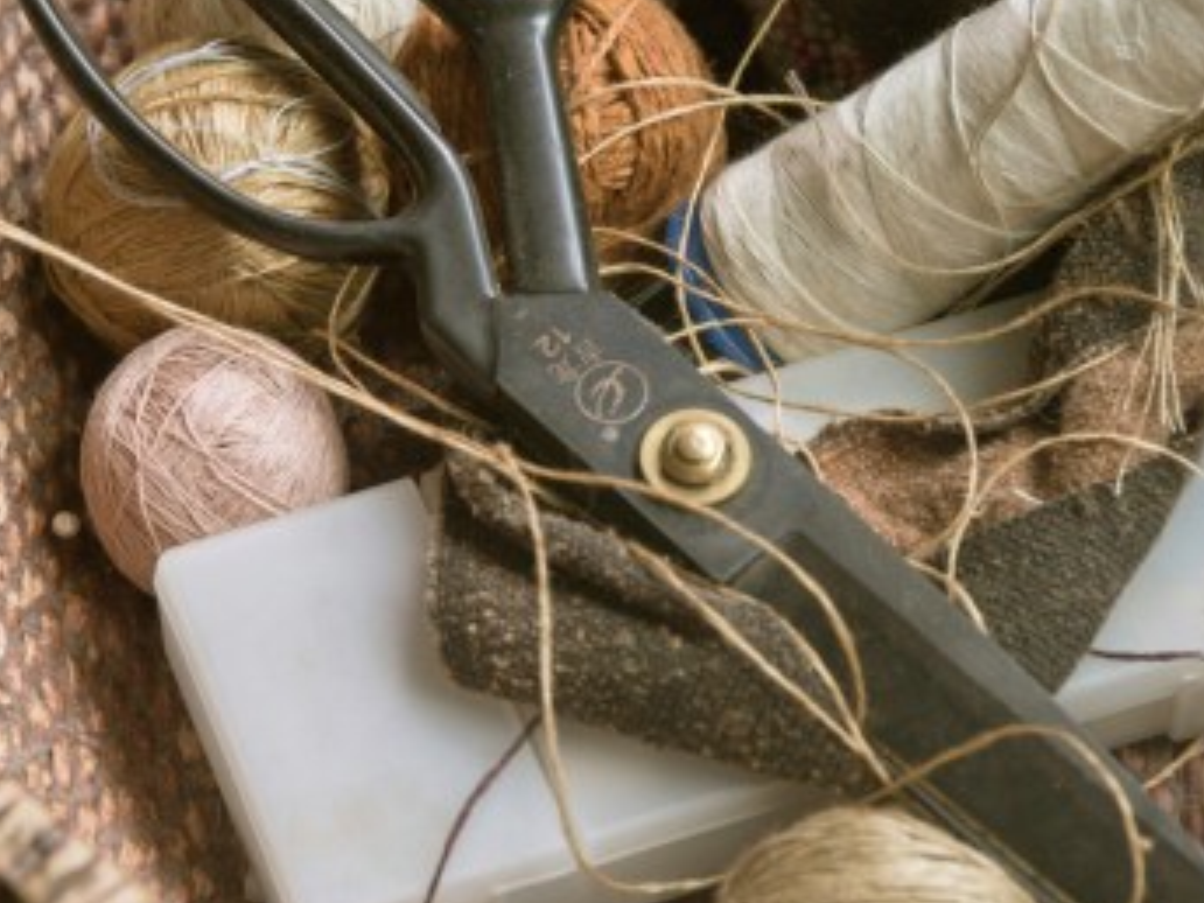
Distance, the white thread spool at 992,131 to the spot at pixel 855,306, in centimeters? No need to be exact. roughly 4cm
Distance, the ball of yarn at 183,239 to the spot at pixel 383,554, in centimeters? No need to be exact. roughly 7cm
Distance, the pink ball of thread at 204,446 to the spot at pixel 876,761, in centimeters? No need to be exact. roughly 13cm
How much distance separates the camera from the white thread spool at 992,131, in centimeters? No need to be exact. Estimated at 62cm.
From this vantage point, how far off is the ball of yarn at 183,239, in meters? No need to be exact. Close to 0.65m.
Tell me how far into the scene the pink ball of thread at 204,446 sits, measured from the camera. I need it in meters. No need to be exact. Maybe 0.63m.
